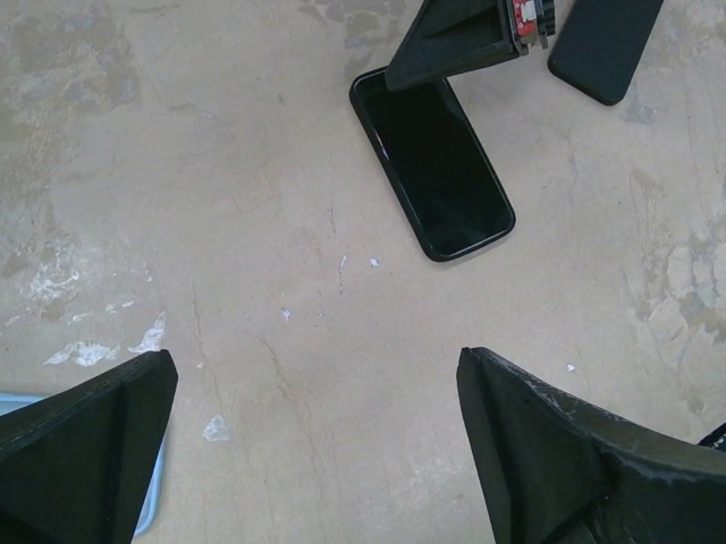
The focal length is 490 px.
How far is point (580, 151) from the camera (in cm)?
39.3
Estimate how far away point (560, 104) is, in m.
0.398
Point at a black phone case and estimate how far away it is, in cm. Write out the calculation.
Location: (605, 34)
Edge pixels: (565, 24), (640, 55)
Span in pixels = sqrt((640 - 565)**2 + (55 - 24)**2) = 81 px
Physical span ~ 7.1 cm
Distance = focal length * physical span / span in pixels = 490 * 7.1 / 81 = 43.0 cm
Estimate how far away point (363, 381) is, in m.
0.327
